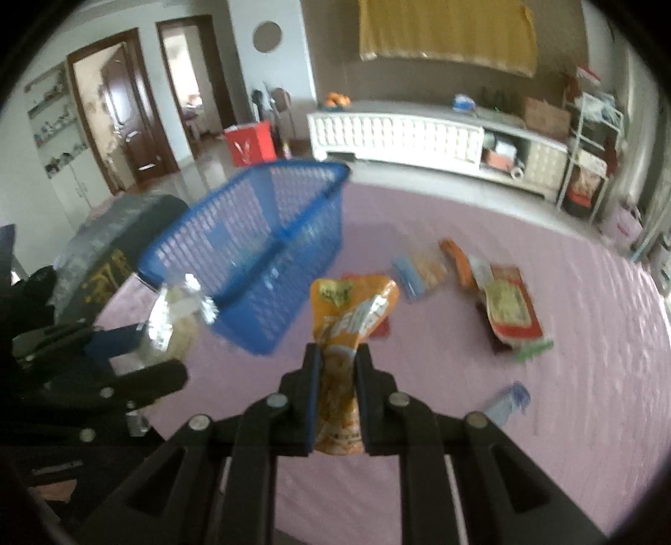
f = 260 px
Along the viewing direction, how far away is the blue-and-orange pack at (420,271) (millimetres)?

Maybe 314 millimetres.

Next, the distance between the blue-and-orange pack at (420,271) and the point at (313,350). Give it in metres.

~0.245 metres

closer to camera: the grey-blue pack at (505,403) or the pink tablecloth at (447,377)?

I'd say the grey-blue pack.

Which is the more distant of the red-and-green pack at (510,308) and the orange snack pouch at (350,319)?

The more distant is the red-and-green pack.

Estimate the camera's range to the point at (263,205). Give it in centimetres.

Roughly 40.2 centimetres.

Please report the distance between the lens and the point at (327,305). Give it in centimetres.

Roughly 13.0 centimetres.

